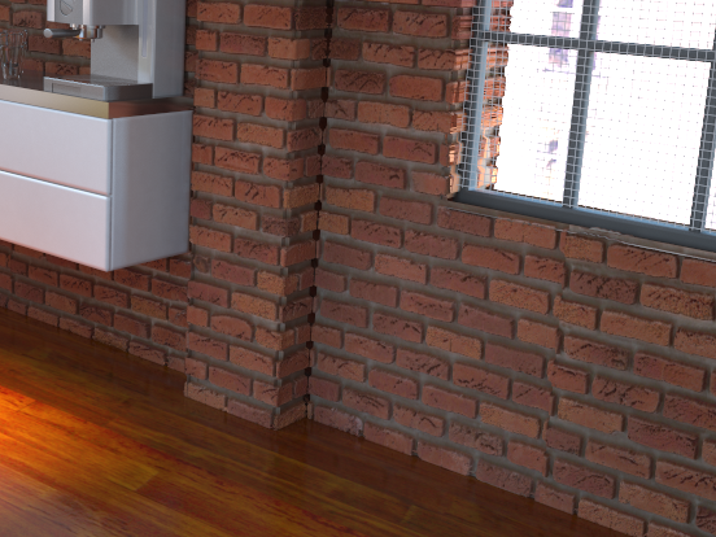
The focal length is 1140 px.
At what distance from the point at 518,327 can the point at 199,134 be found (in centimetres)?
102

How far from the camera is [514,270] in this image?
9.16ft

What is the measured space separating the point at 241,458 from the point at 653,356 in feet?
3.48

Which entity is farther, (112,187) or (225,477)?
(112,187)

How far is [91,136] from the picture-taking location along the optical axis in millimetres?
3090

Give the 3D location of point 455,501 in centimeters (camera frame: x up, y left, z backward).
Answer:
(-56, -23, -284)

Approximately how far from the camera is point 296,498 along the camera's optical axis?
2781 millimetres

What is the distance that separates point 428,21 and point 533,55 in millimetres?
4236

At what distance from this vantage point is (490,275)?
2847 millimetres

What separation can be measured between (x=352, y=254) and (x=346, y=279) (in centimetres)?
8

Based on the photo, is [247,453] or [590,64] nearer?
[590,64]

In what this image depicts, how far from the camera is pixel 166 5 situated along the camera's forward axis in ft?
10.4

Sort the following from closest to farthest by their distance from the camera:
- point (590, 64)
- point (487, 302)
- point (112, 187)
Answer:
point (590, 64)
point (487, 302)
point (112, 187)

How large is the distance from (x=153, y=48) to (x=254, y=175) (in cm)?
49

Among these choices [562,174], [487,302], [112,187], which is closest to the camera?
[487,302]

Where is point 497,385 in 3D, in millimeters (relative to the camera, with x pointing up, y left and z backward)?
(-288, -341, -2878)

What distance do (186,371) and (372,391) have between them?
1.90 ft

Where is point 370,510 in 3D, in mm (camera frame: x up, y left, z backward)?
(-573, -26, -2755)

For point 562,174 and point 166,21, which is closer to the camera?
point 166,21

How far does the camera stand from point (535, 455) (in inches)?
112

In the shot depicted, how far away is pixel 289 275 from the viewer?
10.1 feet

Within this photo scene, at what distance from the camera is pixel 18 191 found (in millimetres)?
3320

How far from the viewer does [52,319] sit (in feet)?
12.7
